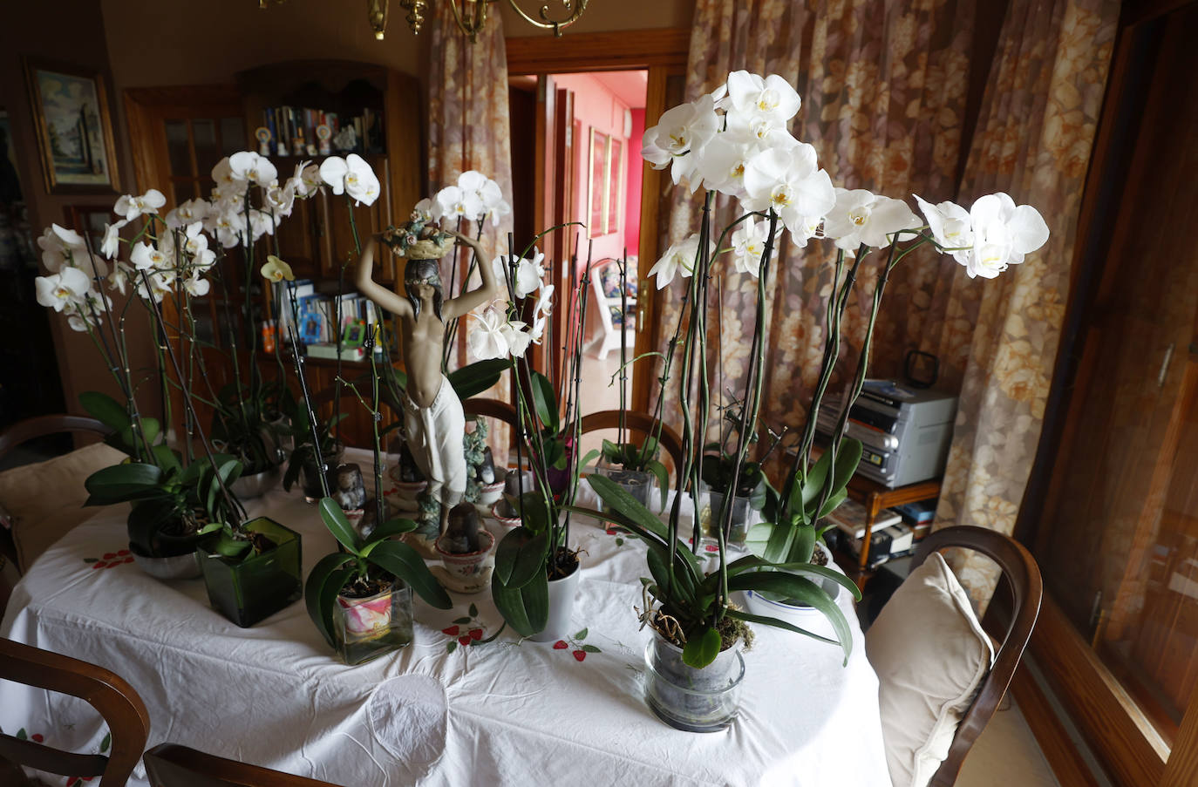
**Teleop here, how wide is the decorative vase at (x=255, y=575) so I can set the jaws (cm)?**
Probably around 14.8cm.

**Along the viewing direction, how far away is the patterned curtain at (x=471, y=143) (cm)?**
Estimated at 254.1cm.

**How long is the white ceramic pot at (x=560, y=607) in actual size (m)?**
I'd say 0.128m.

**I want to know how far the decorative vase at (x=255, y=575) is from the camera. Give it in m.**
The camera is 1.119m from the decorative vase at (x=255, y=575).

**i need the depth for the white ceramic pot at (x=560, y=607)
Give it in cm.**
The camera is 110.4cm from the white ceramic pot at (x=560, y=607).

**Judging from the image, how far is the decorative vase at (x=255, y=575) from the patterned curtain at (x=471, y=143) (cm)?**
approx 179.3cm

